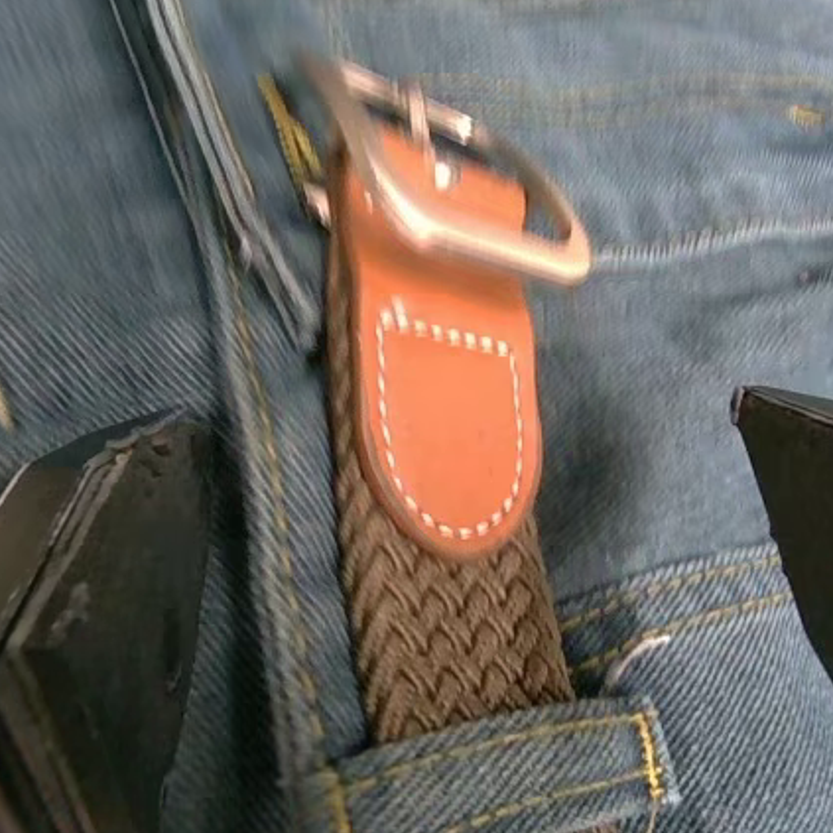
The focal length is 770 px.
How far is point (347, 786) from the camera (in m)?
0.080
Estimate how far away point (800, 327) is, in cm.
14.7
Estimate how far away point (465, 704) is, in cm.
8.9
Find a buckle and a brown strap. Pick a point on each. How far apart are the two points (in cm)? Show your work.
Buckle: at (430, 229), depth ≈ 10.2 cm
Brown strap: at (457, 639), depth ≈ 9.2 cm
Difference across the image ≈ 5.1 cm
Depth difference = 10.2 - 9.2 = 1.0 cm
Straight-line distance = √(difference across the image² + depth difference²) = √(5.1² + 1.0²) = 5.2 cm
